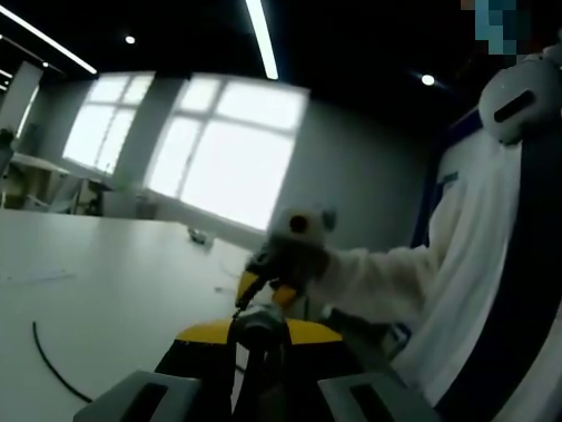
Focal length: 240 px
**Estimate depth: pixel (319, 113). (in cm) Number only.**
247

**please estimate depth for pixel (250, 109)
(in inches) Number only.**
102

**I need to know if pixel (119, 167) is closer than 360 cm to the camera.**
Yes.

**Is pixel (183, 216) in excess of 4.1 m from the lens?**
No.

